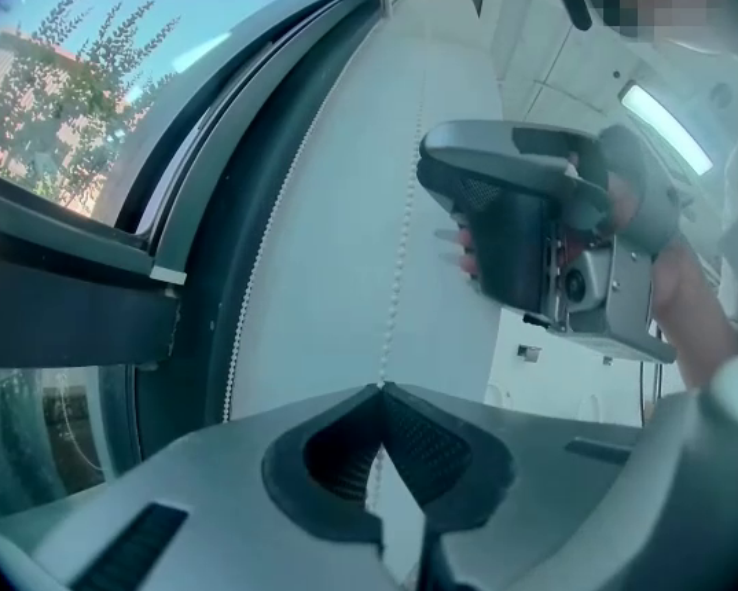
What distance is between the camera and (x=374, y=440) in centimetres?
9.7

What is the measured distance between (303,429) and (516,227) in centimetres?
14.2

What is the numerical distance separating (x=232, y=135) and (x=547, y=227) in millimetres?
260

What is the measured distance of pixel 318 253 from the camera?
18.0 cm

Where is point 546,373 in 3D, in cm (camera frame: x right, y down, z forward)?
(147.3, 66.8, 136.2)

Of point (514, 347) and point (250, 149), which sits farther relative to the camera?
point (514, 347)

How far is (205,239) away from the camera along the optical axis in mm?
157

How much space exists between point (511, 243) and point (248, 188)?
0.713 ft

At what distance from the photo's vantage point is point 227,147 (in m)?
0.142

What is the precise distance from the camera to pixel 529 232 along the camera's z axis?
3.90 inches

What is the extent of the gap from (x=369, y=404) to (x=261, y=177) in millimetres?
206

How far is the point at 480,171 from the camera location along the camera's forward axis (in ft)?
0.282

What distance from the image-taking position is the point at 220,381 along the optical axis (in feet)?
0.511

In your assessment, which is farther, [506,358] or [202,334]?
[506,358]

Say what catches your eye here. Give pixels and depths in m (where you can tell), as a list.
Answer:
- white wall [331,212]: 0.184 m
- bead chain [400,246]

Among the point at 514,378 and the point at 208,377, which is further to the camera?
the point at 514,378

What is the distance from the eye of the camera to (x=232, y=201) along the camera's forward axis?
16.2 centimetres

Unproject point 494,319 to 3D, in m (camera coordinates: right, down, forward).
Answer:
(0.103, 0.021, 0.156)
